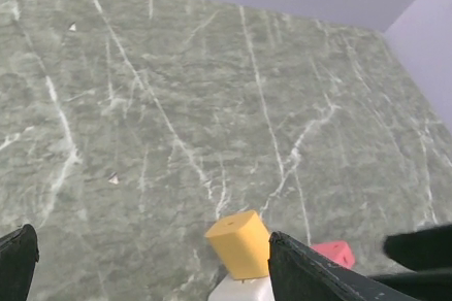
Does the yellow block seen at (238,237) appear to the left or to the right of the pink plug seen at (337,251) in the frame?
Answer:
Left
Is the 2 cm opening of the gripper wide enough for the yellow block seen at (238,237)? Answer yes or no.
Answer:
No
